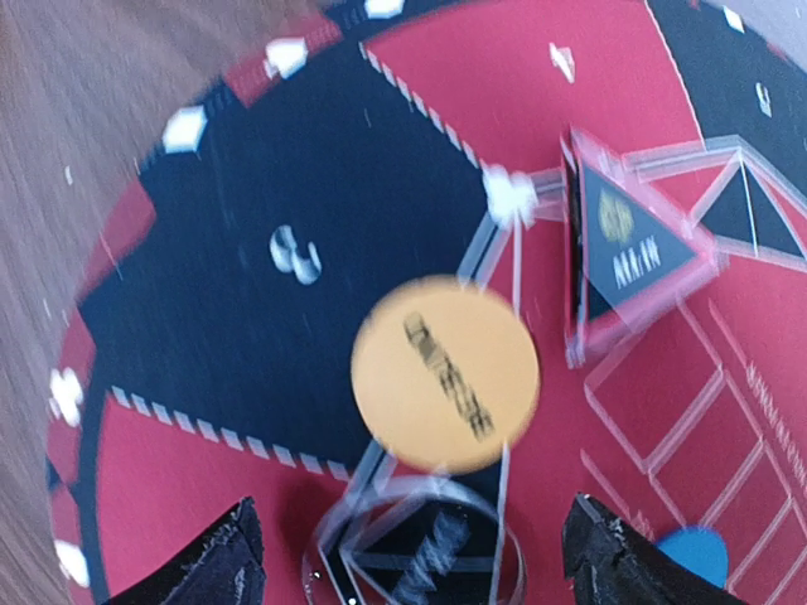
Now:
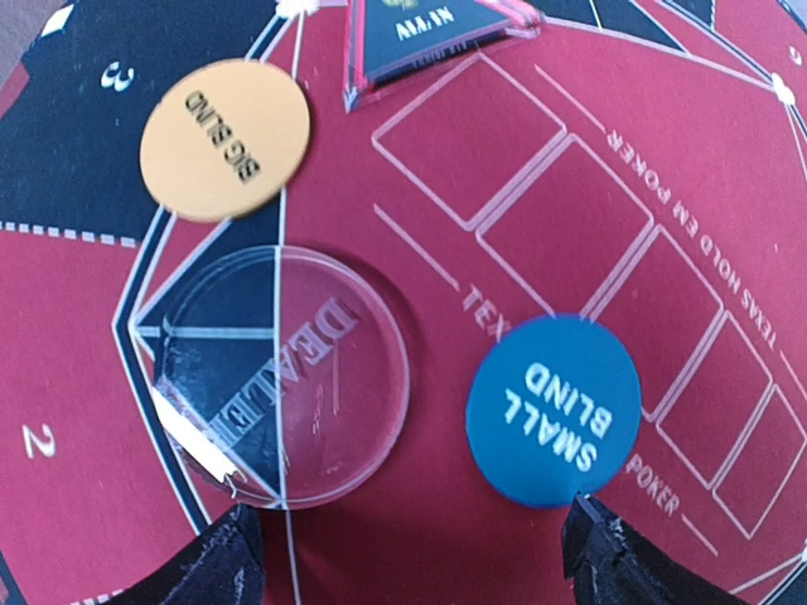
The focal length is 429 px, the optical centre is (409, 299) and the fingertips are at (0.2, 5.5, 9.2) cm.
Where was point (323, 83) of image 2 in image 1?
[545, 325]
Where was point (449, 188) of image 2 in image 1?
[636, 435]
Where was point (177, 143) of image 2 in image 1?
[398, 376]
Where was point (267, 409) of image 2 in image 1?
out of view
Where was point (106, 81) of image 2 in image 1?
[278, 253]
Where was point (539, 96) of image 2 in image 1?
[707, 334]
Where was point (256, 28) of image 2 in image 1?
[468, 225]
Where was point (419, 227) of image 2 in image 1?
[611, 471]
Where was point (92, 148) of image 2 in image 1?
[275, 350]
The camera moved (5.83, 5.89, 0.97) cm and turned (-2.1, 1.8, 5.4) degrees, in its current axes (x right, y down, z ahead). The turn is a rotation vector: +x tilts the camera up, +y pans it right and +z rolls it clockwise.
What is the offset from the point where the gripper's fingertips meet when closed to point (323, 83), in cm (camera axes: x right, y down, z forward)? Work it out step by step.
Match in image 1: (545, 325)
Lens distortion: too large to triangulate
Depth ≈ 10.8 cm
Right of the camera ≈ -2.4 cm
Down from the camera ≈ -6.0 cm
From the fingertips = (right, down, depth) - fingertips = (-2.4, -6.0, 10.8) - (0.2, 5.5, 9.2) = (-2.6, -11.5, 1.6) cm
If I closed now, would that point be between the fingertips? no
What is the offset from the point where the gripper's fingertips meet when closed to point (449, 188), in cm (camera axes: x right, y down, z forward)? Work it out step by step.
Match in image 1: (636, 435)
Lens distortion: too large to triangulate
Depth ≈ 10.7 cm
Right of the camera = (x - centre x) × depth / focal length = (449 - 409) × 10.7 / 429 = 1.0 cm
Down from the camera = (y - centre y) × depth / focal length = (188 - 299) × 10.7 / 429 = -2.8 cm
From the fingertips = (right, down, depth) - fingertips = (1.0, -2.8, 10.7) - (0.2, 5.5, 9.2) = (0.8, -8.3, 1.5) cm
If I closed now, would that point be between the fingertips? no
